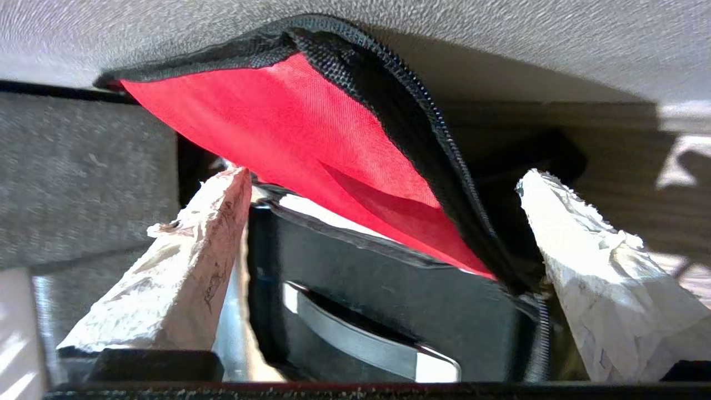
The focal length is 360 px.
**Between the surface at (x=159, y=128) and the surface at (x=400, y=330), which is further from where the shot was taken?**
surface at (x=159, y=128)

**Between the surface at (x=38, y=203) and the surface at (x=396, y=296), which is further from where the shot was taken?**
surface at (x=38, y=203)

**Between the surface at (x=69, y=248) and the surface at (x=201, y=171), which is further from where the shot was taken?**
surface at (x=201, y=171)

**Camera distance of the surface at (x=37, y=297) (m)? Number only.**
0.572

